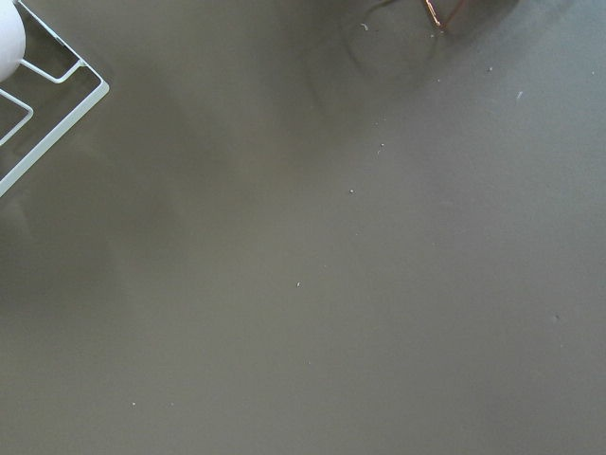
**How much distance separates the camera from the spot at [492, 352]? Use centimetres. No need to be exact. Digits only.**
37

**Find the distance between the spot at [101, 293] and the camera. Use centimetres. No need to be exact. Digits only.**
35

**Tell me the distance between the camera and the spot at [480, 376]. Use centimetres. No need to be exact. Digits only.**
37

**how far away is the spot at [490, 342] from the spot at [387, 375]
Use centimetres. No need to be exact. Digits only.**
9

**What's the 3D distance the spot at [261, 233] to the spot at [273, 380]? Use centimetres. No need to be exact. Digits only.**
12

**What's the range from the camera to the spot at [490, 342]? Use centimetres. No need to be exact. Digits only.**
37

